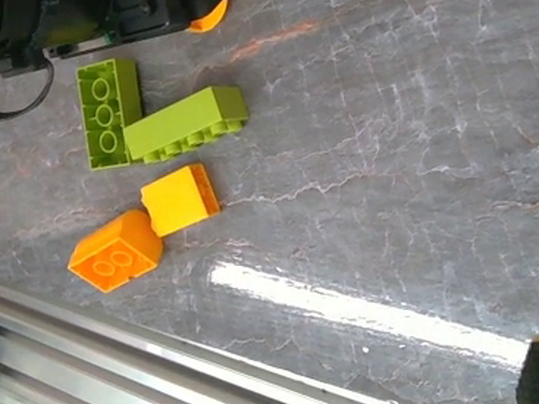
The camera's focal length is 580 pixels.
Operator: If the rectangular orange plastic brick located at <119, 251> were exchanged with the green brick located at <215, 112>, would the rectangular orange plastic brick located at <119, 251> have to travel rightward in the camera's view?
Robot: yes
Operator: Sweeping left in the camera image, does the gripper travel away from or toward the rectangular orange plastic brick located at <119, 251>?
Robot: toward
